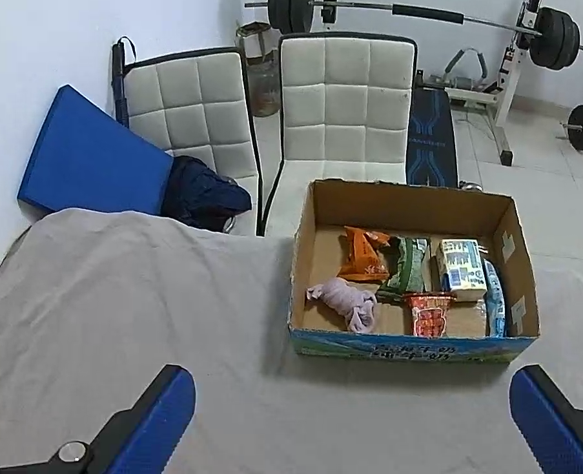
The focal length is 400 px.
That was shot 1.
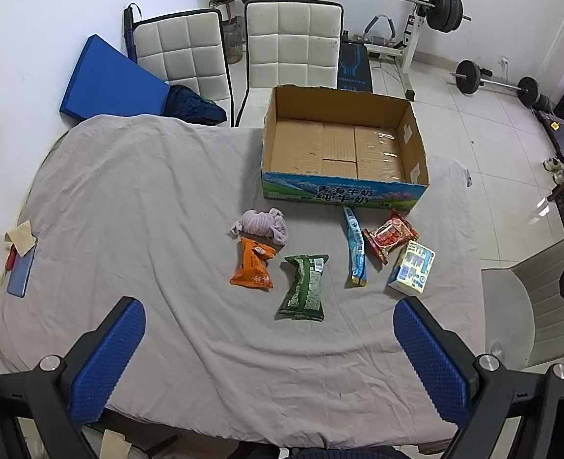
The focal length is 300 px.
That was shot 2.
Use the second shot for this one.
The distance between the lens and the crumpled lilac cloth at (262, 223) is 22 inches.
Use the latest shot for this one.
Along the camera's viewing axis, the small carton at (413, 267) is 21 inches out.
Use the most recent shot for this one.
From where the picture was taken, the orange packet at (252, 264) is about 21 inches away.
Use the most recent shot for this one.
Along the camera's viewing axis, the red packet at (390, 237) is 22 inches out.
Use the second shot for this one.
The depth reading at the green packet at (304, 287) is 20 inches.
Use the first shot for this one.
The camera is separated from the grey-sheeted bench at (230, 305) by 24 inches.
